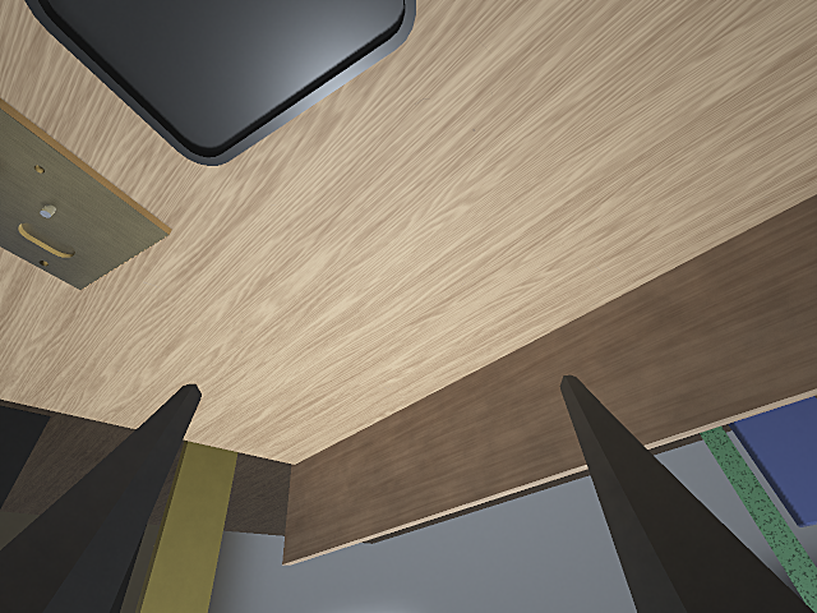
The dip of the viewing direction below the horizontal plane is 41 degrees.
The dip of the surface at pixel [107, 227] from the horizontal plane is 0 degrees.
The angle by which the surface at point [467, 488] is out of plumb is 0 degrees.
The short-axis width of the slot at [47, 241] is 2.4 centimeters.
